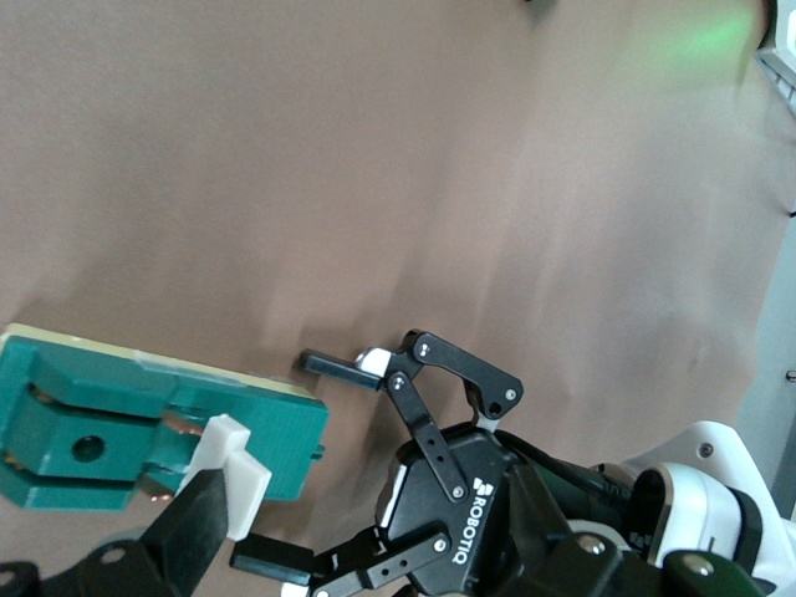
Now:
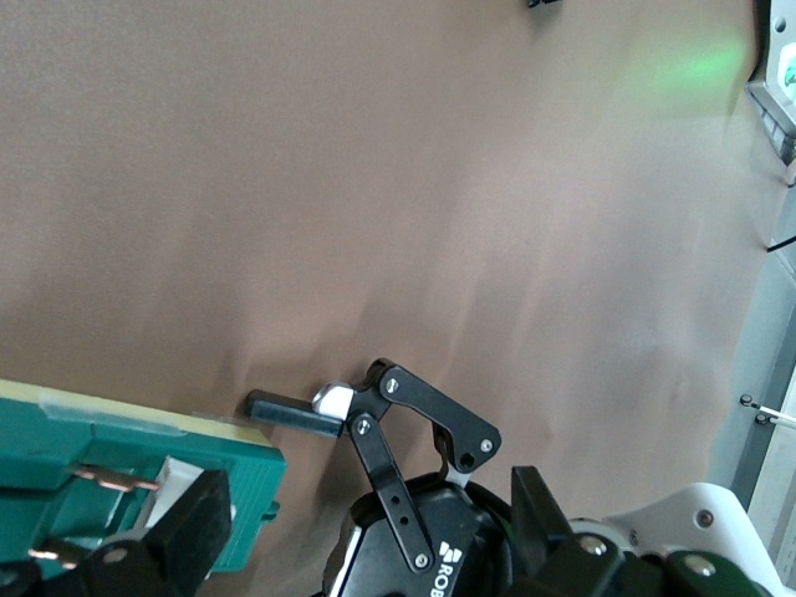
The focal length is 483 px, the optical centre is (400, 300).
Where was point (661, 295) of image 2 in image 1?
[675, 263]
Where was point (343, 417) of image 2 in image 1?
[381, 374]
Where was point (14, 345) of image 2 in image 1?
[111, 315]
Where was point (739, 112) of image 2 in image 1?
[750, 80]
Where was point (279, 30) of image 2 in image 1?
[305, 43]
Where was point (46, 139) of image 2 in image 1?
[128, 149]
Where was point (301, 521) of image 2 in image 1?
[344, 469]
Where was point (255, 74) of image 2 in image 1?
[288, 82]
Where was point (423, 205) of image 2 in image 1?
[438, 188]
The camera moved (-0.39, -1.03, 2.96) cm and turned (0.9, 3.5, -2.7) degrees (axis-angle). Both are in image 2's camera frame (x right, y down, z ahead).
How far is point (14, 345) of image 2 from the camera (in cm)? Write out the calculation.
Match in image 1: (111, 315)
Lens distortion: small
With the camera's turn undone = (111, 315) rotated by (-0.9, -3.5, 2.7) degrees = (69, 308)
Parallax in x = 69 - 14 = 55 px
Pixels from centre = 69 - 400 = -331 px
Depth = (focal length · move right - pixels from centre · move ahead) / parallax = (483 · (-0.39) - (-331) · 2.96) / 55 = (-188.37 - (-979.76)) / 55 = 791.39 / 55 = 14.4 cm
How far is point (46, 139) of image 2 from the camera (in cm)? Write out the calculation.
Match in image 1: (128, 149)
Lens distortion: small
With the camera's turn undone = (128, 149) rotated by (-0.9, -3.5, 2.7) degrees = (97, 138)
Parallax in x = 97 - 46 = 51 px
Pixels from centre = 97 - 400 = -303 px
Depth = (focal length · move right - pixels from centre · move ahead) / parallax = (483 · (-0.39) - (-303) · 2.96) / 51 = (-188.37 - (-896.88)) / 51 = 708.51 / 51 = 13.9 cm
